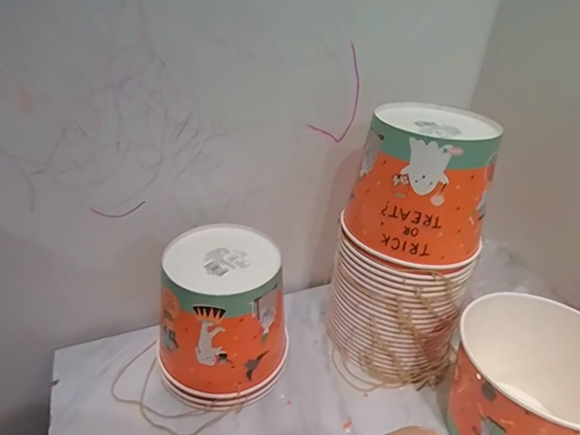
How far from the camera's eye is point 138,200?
1.617ft

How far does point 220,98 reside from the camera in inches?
18.01

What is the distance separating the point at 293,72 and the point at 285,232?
22.0 cm

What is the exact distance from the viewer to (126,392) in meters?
0.487

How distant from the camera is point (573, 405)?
439mm

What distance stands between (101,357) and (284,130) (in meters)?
0.370

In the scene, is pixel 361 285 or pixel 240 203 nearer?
pixel 361 285

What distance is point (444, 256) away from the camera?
0.429m

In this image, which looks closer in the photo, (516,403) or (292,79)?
(516,403)

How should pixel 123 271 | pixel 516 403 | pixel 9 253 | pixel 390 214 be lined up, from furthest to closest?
1. pixel 123 271
2. pixel 9 253
3. pixel 390 214
4. pixel 516 403

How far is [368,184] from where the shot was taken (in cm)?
43.7

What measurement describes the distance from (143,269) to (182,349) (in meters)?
0.139

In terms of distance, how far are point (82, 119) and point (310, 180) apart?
282mm

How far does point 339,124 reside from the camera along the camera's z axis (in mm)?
539

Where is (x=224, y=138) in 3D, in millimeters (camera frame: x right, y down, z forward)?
(-77, -94, 489)

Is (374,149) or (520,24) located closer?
(374,149)

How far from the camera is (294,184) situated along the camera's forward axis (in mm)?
562

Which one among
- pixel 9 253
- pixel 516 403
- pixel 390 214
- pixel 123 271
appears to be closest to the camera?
pixel 516 403

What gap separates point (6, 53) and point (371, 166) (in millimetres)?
344

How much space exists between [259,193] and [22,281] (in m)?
0.302

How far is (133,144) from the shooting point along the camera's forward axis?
0.446 metres

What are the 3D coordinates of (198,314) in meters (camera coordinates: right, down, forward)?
(-0.092, 0.097, 0.413)

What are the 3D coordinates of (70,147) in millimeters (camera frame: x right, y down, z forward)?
(-232, -74, 435)
